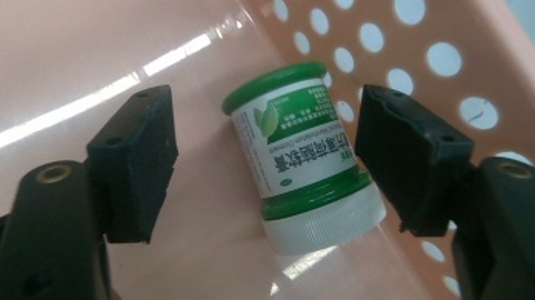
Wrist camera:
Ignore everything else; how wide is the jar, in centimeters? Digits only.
3.3

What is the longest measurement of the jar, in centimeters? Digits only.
5.6

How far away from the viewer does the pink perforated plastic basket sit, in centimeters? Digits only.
8.1

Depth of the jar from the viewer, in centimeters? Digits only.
10.2

